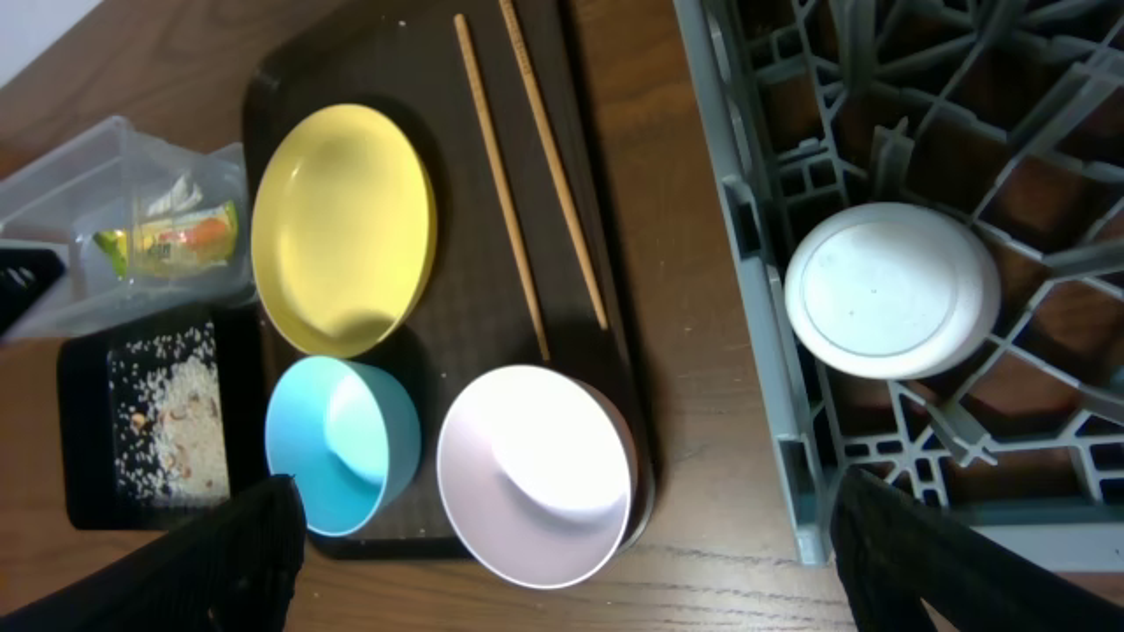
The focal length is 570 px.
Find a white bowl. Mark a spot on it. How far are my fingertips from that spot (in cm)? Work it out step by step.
Where the fingertips would meet: pixel (555, 522), depth ≈ 9.5 cm
White bowl: pixel (536, 450), depth ≈ 34.7 cm
Ahead = object depth − fingertip depth = 34.7 − 9.5 = 25.2 cm
Right of the fingertips ≈ -1.2 cm
Down from the fingertips ≈ 4.8 cm
Straight-line distance = √(ahead² + right² + down²) = √(25.2² + (-1.2)² + 4.8²) = 25.7 cm
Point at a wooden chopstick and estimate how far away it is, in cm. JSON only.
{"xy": [497, 169], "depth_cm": 36.3}
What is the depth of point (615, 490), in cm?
32.2
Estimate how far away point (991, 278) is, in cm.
19.8
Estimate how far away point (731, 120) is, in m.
0.211
